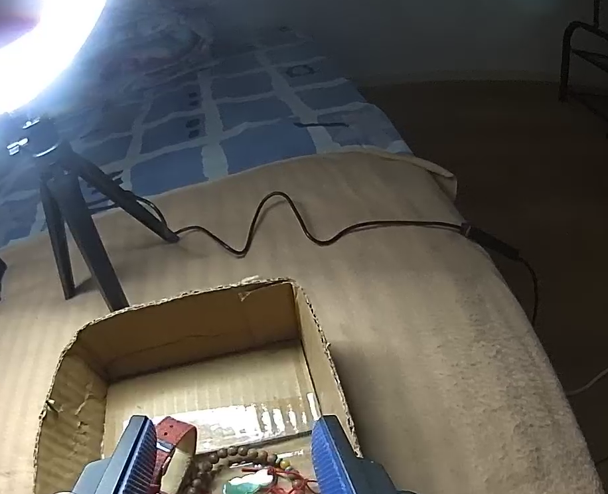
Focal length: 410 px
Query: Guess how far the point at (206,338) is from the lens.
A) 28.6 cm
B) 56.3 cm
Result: A
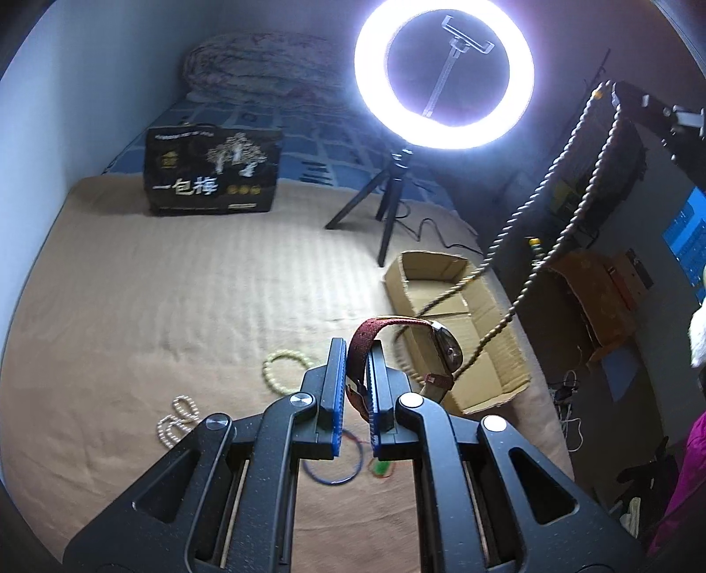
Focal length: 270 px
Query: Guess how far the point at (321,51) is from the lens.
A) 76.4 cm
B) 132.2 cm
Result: A
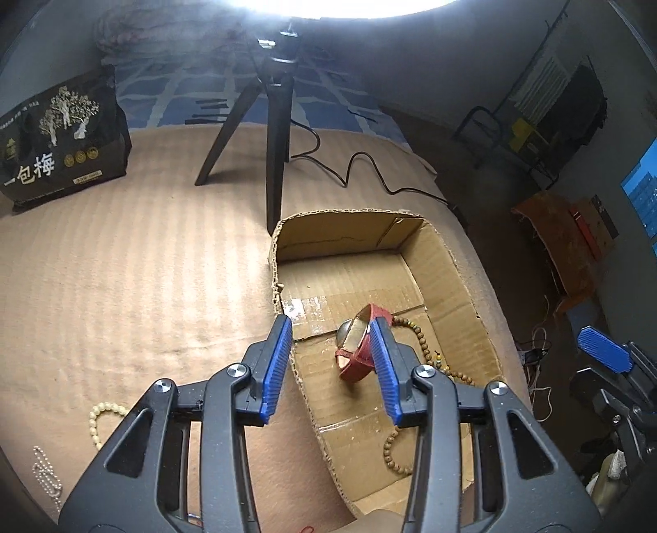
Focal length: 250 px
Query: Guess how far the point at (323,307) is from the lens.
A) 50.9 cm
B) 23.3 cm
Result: B
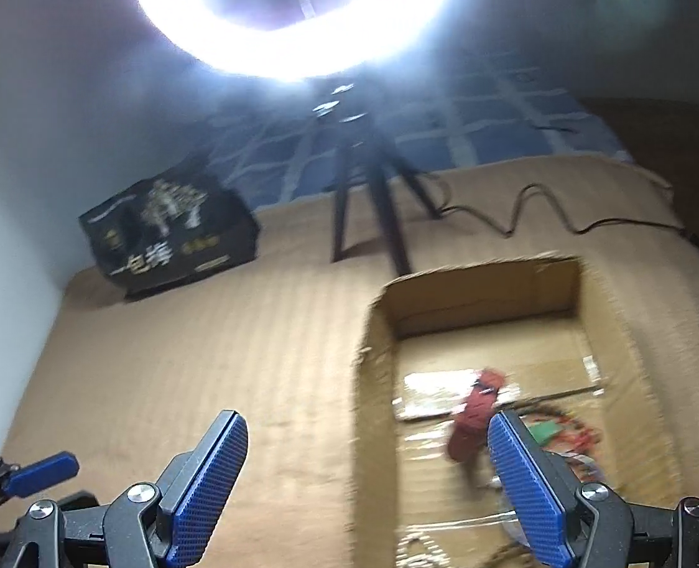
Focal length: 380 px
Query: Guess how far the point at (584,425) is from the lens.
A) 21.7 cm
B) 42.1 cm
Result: A
